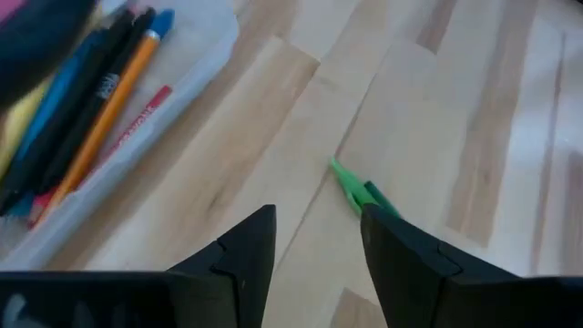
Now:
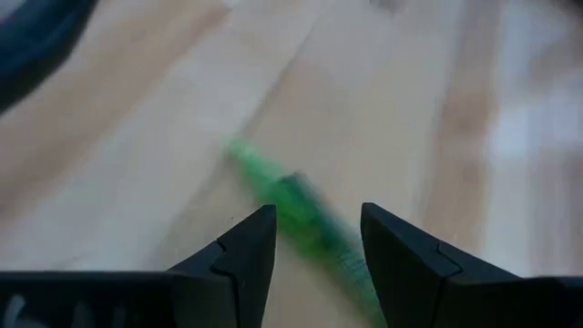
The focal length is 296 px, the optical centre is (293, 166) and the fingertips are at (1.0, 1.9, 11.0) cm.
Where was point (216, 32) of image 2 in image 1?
[313, 81]
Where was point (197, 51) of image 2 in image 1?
[302, 97]
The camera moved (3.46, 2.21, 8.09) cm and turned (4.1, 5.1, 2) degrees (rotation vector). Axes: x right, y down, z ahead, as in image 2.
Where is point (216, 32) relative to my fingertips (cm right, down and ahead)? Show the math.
Same point in image 1: (313, 81)
Lens distortion: small
Without the rotation = (313, 81) rotated by (-4.1, -5.1, -2) degrees = (284, 103)
Parallax in y = 103 - 32 = 71 px
Pixels from centre = 103 - 166 = -63 px
Depth = (focal length × move down - pixels from centre × move ahead) / parallax = (296 × 2.21 - (-63) × 8.09) / 71 = (654.16 - (-509.67)) / 71 = 1163.83 / 71 = 16.4 cm
Right of the camera = (x - centre x) × depth / focal length = (216 - 293) × 16.4 / 296 = -4.3 cm
Down from the camera = (y - centre y) × depth / focal length = (32 - 166) × 16.4 / 296 = -7.4 cm
Offset = (right, down, depth) - fingertips = (-4.3, -7.4, 16.4) - (1.0, 1.9, 11.0) = (-5.3, -9.3, 5.4) cm
Would closing now pinch that exact spot? no
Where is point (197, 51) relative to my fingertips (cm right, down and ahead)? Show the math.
Same point in image 1: (302, 97)
Lens distortion: small
Without the rotation = (302, 97) rotated by (-4.1, -5.1, -2) degrees = (274, 119)
Parallax in x = 274 - 197 = 77 px
Pixels from centre = 274 - 293 = -19 px
Depth = (focal length × move right - pixels from centre × move ahead) / parallax = (296 × 3.46 - (-19) × 8.09) / 77 = (1024.16 - (-153.71)) / 77 = 1177.87 / 77 = 15.3 cm
Right of the camera = (x - centre x) × depth / focal length = (197 - 293) × 15.3 / 296 = -5.0 cm
Down from the camera = (y - centre y) × depth / focal length = (51 - 166) × 15.3 / 296 = -5.9 cm
Offset = (right, down, depth) - fingertips = (-5.0, -5.9, 15.3) - (1.0, 1.9, 11.0) = (-6.0, -7.8, 4.3) cm
Would closing now pinch that exact spot? no
